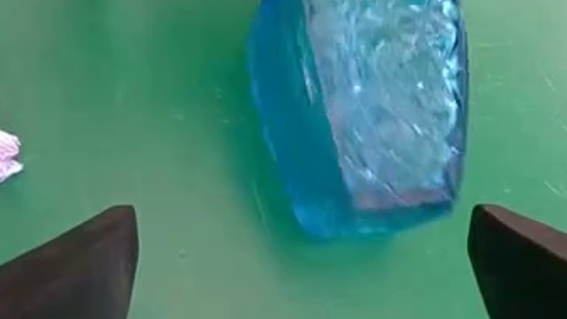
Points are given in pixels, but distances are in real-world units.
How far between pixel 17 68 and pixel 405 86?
0.510 ft

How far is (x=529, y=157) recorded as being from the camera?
0.255 metres

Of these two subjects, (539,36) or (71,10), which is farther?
(539,36)

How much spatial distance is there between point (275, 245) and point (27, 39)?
0.451 feet

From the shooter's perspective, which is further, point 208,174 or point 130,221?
point 208,174

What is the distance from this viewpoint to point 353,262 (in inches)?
8.25

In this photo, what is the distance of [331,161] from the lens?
17.2cm

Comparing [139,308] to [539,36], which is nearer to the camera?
[139,308]

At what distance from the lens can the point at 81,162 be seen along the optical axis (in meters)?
0.204

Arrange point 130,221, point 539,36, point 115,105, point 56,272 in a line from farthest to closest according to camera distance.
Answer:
point 539,36 > point 115,105 > point 130,221 > point 56,272

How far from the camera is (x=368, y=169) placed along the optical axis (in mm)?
171

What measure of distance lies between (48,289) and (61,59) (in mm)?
178

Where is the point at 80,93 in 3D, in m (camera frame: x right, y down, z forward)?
(-0.084, -0.027, 0.219)

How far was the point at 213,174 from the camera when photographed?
0.703ft

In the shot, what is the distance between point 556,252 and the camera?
86mm

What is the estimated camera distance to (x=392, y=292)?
207 millimetres

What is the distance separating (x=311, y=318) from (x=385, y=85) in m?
0.085

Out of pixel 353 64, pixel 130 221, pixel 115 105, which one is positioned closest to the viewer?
pixel 130 221

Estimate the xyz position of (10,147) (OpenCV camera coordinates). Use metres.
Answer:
(-0.097, -0.004, 0.187)

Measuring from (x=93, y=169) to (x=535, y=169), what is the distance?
0.630 ft

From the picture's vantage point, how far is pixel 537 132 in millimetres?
264

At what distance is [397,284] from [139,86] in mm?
131

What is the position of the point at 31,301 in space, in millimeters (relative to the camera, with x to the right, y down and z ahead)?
(-31, 18, 66)
